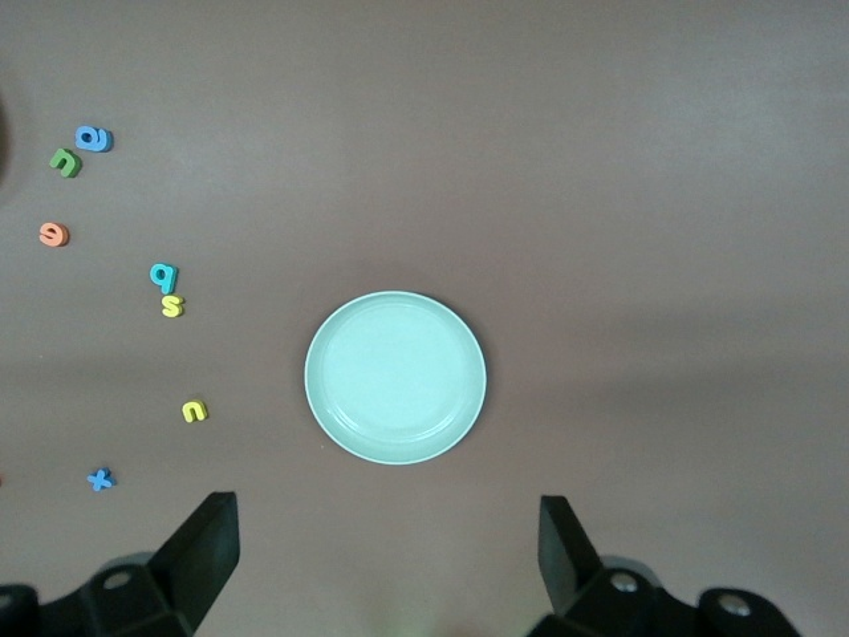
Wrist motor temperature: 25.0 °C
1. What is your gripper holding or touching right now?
Nothing, the gripper is open and empty.
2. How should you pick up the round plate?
Grip it gently by the rim and keep it level as you lift.
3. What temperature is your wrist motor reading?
25.0 °C
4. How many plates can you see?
Just one
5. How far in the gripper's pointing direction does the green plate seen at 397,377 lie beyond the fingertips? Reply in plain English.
0.415 m from the fingertips.
